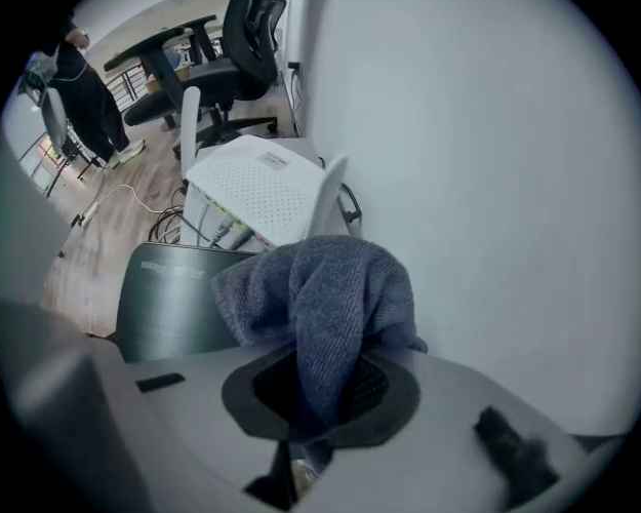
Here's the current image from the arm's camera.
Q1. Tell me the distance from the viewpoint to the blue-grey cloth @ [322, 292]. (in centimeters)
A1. Looks like 7.2 cm.

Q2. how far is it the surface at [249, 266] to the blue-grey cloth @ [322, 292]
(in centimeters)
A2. 5.4 cm or so.

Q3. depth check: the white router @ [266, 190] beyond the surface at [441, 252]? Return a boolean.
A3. True

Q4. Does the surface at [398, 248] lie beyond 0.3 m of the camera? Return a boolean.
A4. False

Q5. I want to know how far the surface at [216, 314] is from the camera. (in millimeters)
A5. Close to 100 mm.

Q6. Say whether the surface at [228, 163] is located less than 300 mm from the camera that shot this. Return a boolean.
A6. True

